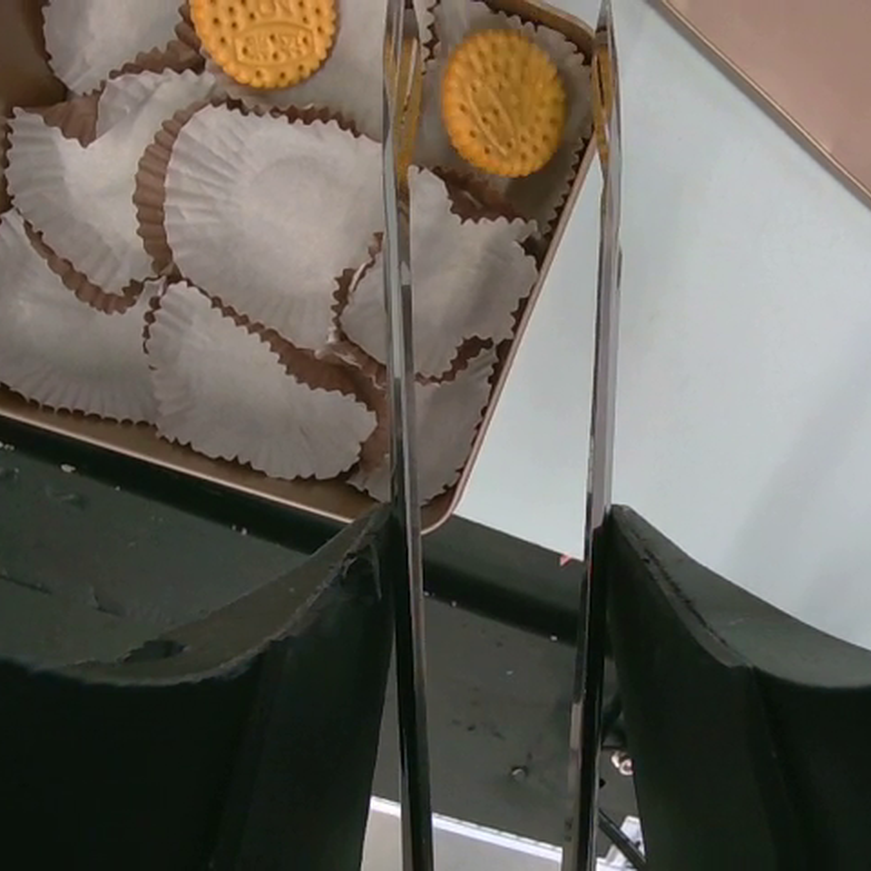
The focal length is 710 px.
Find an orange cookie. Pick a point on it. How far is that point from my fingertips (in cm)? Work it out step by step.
Where the fingertips would meet: pixel (501, 521), depth ≈ 14.9 cm
Orange cookie: pixel (505, 104), depth ≈ 25.2 cm
Forward = object depth - fingertip depth = 25.2 - 14.9 = 10.3 cm
Right of the fingertips ≈ 0.0 cm
Down from the fingertips ≈ -13.7 cm
Straight-line distance = √(forward² + right² + down²) = √(10.3² + 0.0² + (-13.7)²) = 17.1 cm
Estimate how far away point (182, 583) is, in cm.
32.1
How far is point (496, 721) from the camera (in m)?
0.354
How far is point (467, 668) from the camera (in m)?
0.346
